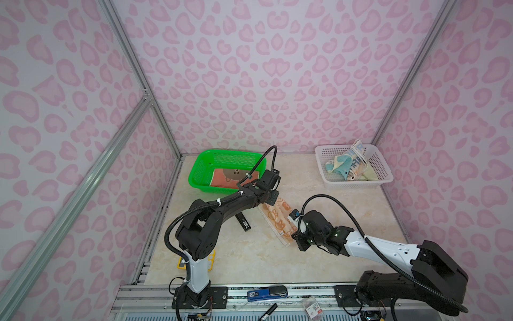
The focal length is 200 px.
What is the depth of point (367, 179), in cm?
105.9
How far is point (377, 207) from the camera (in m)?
1.004
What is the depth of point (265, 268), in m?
0.819
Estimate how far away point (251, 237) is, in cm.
90.2
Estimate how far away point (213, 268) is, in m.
0.821
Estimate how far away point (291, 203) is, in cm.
100.1
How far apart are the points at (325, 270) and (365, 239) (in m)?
0.343
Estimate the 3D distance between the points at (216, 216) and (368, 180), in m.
0.876
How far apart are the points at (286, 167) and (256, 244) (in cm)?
47.8
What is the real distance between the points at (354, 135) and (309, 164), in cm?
31.1
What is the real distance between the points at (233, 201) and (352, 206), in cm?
68.8
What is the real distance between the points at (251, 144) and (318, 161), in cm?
41.3
